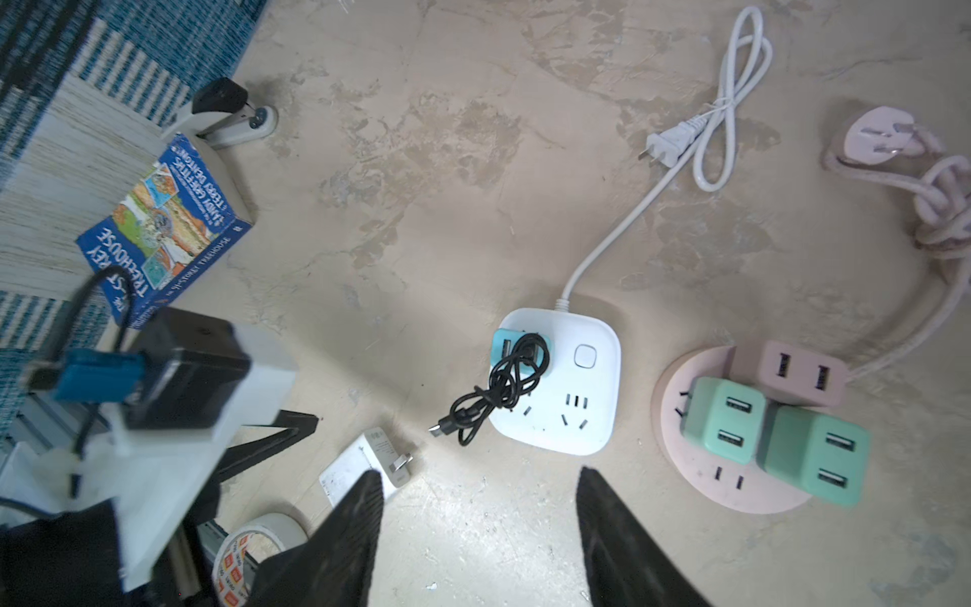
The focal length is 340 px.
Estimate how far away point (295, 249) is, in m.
0.39
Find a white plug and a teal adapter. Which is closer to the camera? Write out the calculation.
White plug: pixel (878, 137), depth ≈ 23.8 cm
Teal adapter: pixel (726, 405), depth ≈ 19.4 cm
Depths: 19.4 < 23.8
Closer: teal adapter
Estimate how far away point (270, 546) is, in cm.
32.7
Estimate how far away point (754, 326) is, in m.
0.26
